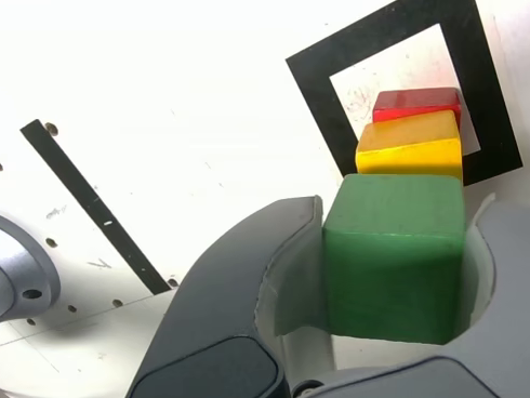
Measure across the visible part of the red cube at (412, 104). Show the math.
Real size: about 4.2 cm
Endpoints: (375, 102), (462, 108)
Size in the image = sqrt((462 - 375)^2 + (108 - 102)^2) = 87 px
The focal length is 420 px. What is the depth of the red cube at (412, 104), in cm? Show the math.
Distance = focal length * real size / size in the image = 420 * 4.2 / 87 = 20.3 cm
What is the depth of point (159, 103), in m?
0.256
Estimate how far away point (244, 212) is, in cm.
28.5
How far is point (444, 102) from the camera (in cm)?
19.3
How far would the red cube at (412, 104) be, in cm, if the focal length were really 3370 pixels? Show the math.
Distance = focal length * real size / size in the image = 3370 * 4.2 / 87 = 162.7 cm
